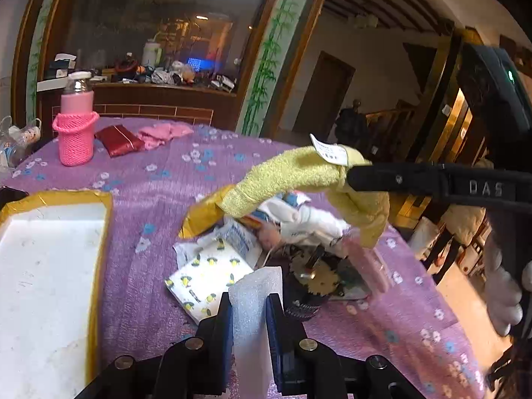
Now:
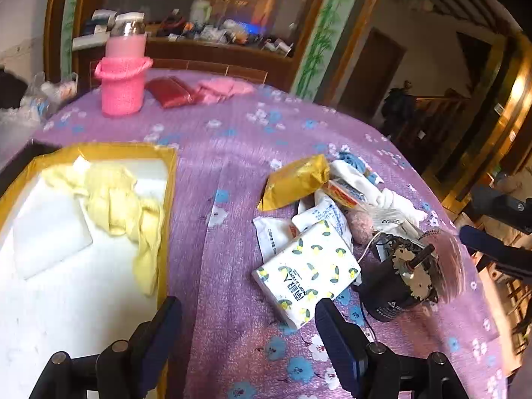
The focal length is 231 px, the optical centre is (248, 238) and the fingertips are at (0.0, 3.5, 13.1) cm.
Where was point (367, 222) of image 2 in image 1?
[272, 237]
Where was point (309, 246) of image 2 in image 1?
[205, 259]
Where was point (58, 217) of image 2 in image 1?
[26, 250]
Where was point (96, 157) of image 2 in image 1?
[54, 203]
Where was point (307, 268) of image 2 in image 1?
[205, 276]
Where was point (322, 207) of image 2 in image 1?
[225, 229]
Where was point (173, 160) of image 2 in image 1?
[109, 203]
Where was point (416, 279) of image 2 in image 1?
[317, 278]
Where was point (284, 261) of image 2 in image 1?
[185, 272]
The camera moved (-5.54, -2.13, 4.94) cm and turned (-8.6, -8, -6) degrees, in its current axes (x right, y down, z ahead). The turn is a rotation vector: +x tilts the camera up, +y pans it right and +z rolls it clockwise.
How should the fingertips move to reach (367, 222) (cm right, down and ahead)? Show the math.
Match in image 1: (272, 237)
Lens distortion: too large to triangulate
Estimated depth ≈ 22.5 cm
Right of the camera ≈ 12.8 cm
Down from the camera ≈ -1.8 cm
Offset = (right, down, depth) - fingertips = (12.8, -1.8, 22.5) - (0.0, 3.5, 13.1) = (12.8, -5.3, 9.4) cm
Would the fingertips close on that exact spot? no
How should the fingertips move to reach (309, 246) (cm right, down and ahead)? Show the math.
Match in image 1: (205, 259)
Lens distortion: small
Corrected for the turn = (205, 259) rotated by (8.6, 8, 6) degrees = (238, 221)
Disparity in x = 238 - 309 = -71 px
Pixels from centre = 238 - 248 = -10 px
Depth = (focal length · move right - pixels from centre · move ahead) / disparity = (231 · (-5.54) - (-10) · 4.94) / (-71) = (-1279.74 - (-49.4)) / (-71) = -1230.34 / (-71) = 17.3 cm
Right of the camera = (x - centre x) · depth / focal length = (309 - 248) · 17.3 / 231 = 4.6 cm
Down from the camera = (y - centre y) · depth / focal length = (246 - 238) · 17.3 / 231 = 0.6 cm
Offset = (right, down, depth) - fingertips = (4.6, 0.6, 17.3) - (0.0, 3.5, 13.1) = (4.6, -2.9, 4.2) cm
Would the fingertips close on that exact spot? no
